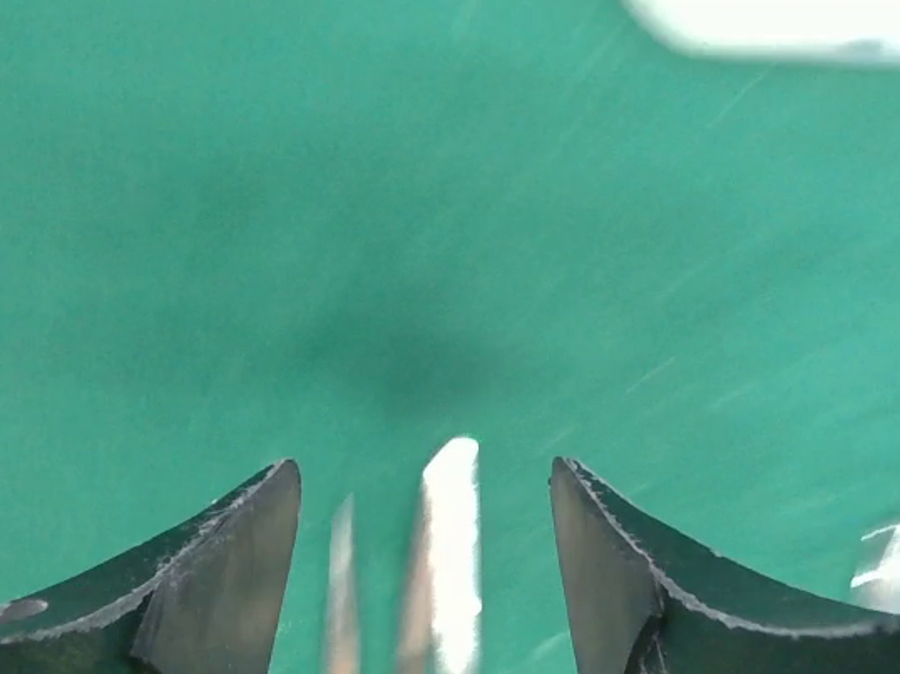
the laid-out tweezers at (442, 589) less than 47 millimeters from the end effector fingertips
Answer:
nope
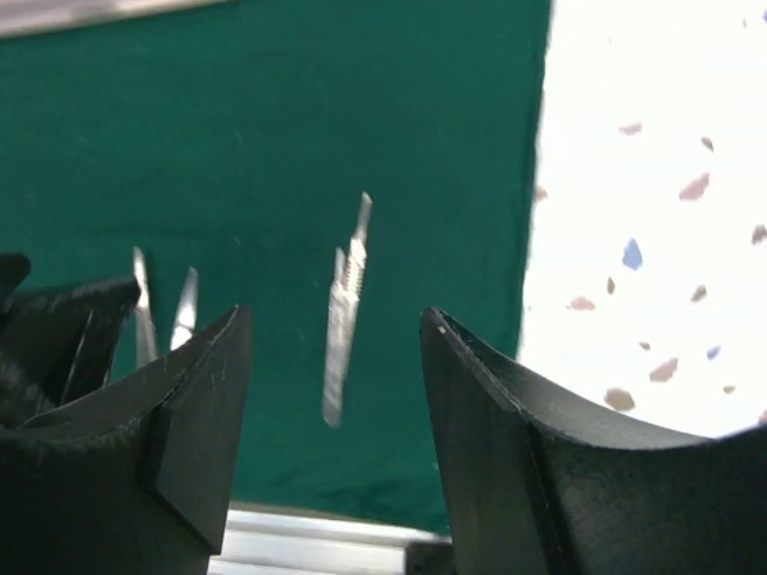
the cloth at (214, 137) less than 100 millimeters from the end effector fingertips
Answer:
nope
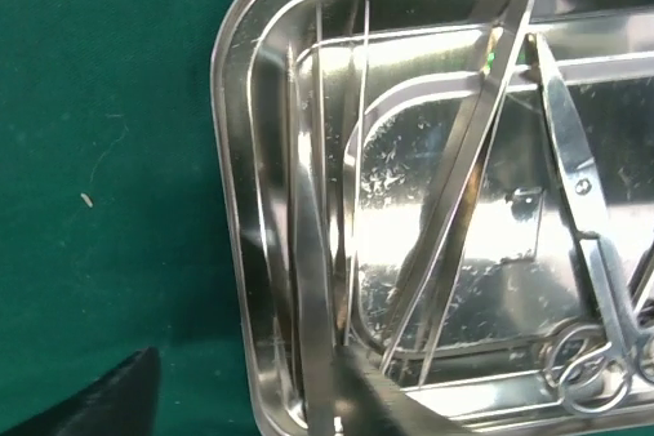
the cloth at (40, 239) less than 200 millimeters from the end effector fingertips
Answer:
yep
